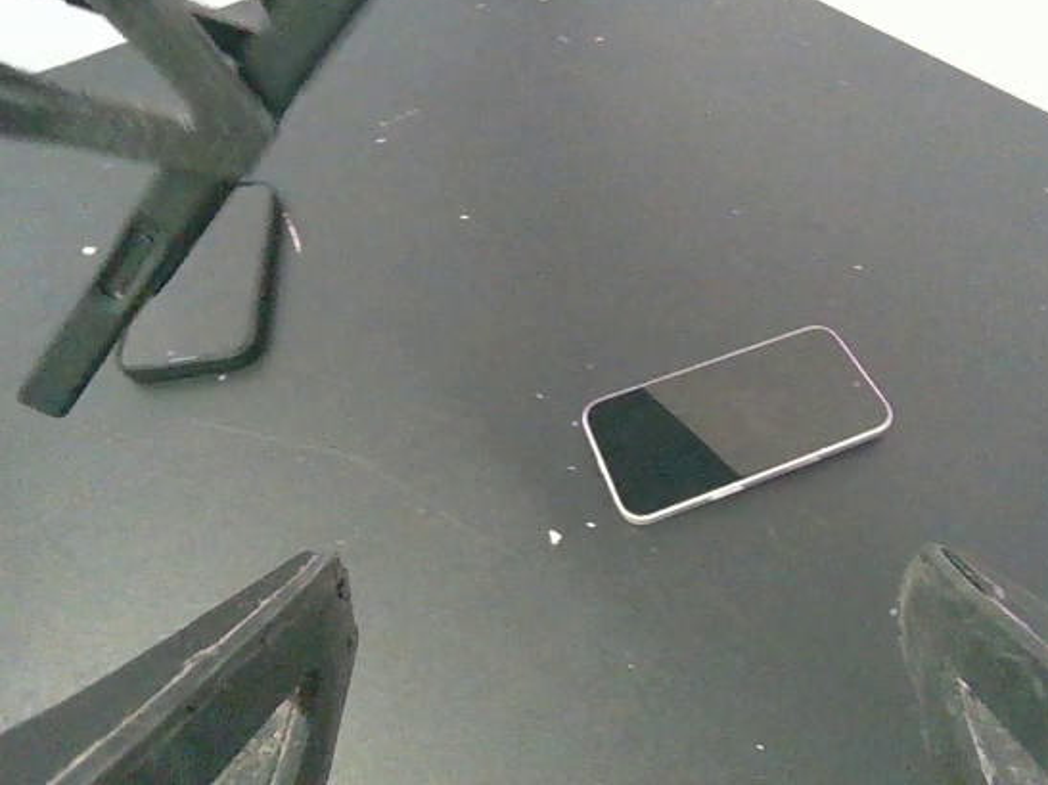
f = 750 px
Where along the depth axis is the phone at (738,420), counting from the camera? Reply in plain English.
Measured from the camera, the phone at (738,420) is 0.381m away.
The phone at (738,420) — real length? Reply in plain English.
Based on the photo, the length of the phone at (738,420) is estimated at 0.148m.
